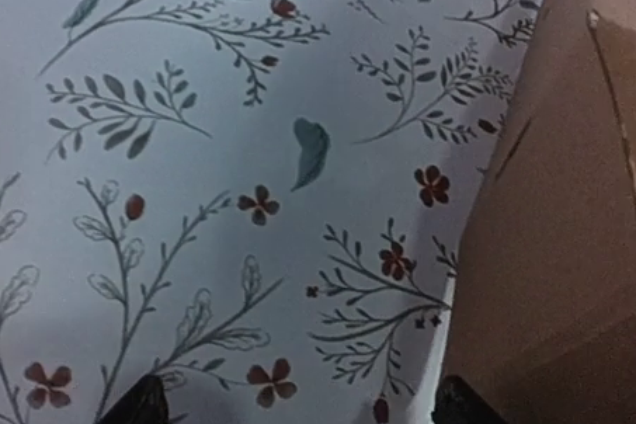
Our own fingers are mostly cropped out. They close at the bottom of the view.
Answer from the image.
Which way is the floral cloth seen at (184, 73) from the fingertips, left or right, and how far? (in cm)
In the left-right direction, the floral cloth seen at (184, 73) is displaced from the claw by 4.1 centimeters to the left.
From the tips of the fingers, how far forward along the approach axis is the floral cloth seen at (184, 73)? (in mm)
The gripper's remaining advance to be level with the floral cloth seen at (184, 73) is 97 millimeters.
